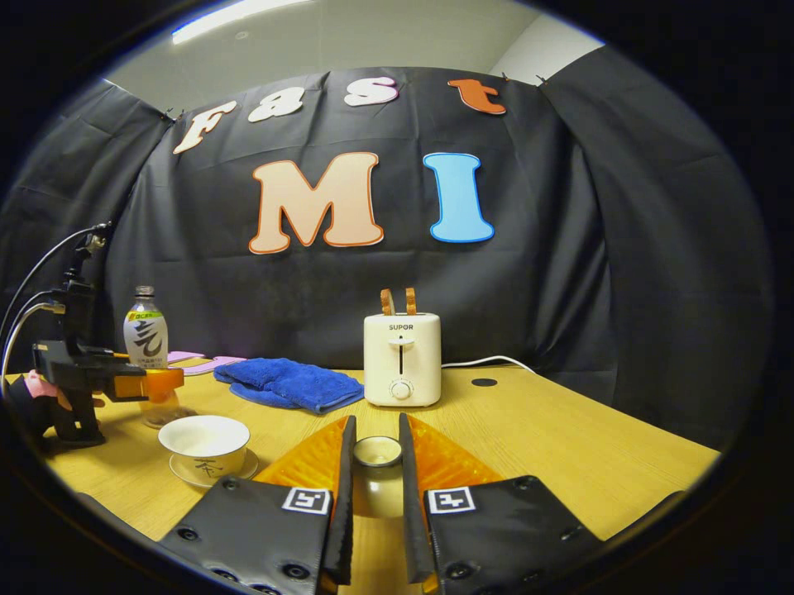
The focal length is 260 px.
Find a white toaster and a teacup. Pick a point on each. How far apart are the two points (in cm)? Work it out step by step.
White toaster: at (400, 335), depth ≈ 42.7 cm
Teacup: at (205, 439), depth ≈ 18.2 cm
Difference across the image ≈ 22.2 cm
Depth difference = 42.7 - 18.2 = 24.5 cm
Distance = √(difference across the image² + depth difference²) = √(22.2² + 24.5²) = 33.1 cm
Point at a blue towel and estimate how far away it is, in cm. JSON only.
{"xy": [283, 383], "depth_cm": 48.5}
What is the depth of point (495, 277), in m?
0.687
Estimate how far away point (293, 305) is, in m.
0.744
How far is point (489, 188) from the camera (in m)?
0.693
